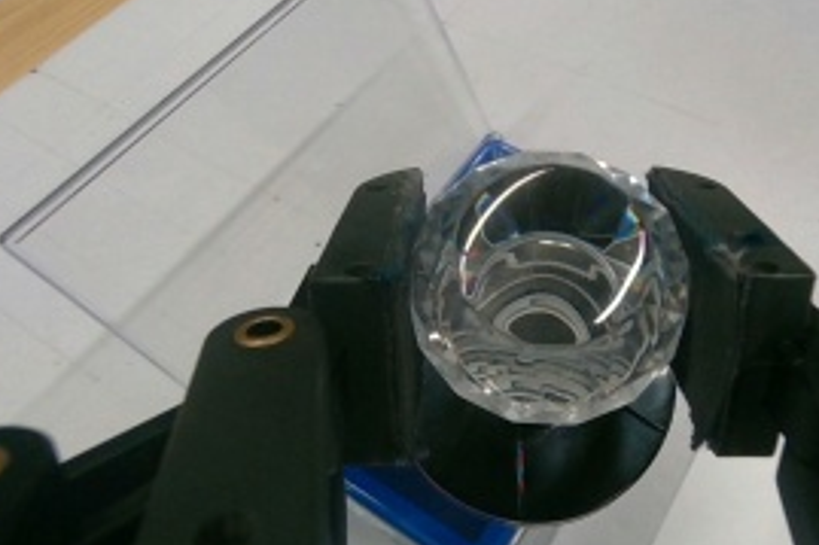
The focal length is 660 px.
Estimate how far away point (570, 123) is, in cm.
27.5
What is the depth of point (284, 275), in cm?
24.3
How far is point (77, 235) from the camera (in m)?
0.15
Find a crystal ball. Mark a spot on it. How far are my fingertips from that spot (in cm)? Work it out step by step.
Where the fingertips would meet: pixel (532, 240), depth ≈ 10.8 cm
Crystal ball: pixel (549, 260), depth ≈ 9.8 cm
Ahead = object depth - fingertip depth = 9.8 - 10.8 = -1.0 cm
Right of the fingertips ≈ 0.2 cm
Down from the fingertips ≈ 0.3 cm
Distance = sqrt(ahead^2 + right^2 + down^2) = sqrt((-1.0)^2 + 0.2^2 + 0.3^2) = 1.1 cm
